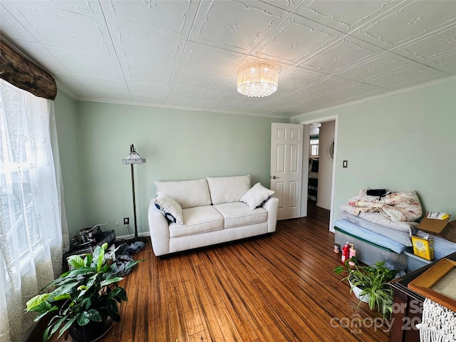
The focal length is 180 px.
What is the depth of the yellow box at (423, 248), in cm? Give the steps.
Opposite edges: (428, 236), (428, 260)
Physical span ≈ 24.4 cm
Span in pixels = 260 - 236 = 24 px
Distance = focal length * physical span / span in pixels = 180 * 24.4 / 24 = 183.0 cm
